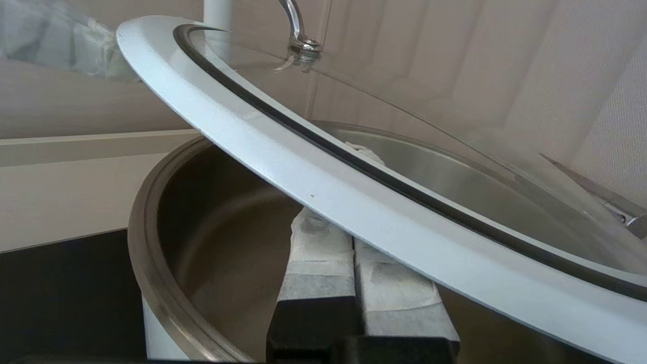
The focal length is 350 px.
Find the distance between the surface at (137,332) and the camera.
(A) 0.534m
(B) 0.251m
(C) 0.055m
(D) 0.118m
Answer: (B) 0.251m
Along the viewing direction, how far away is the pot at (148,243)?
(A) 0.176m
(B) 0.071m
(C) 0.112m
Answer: (A) 0.176m
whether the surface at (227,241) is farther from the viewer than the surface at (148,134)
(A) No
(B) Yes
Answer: (A) No
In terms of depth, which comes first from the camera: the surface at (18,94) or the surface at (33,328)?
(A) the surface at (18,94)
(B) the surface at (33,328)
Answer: (B) the surface at (33,328)
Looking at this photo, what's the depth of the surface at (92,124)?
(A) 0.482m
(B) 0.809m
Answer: (A) 0.482m
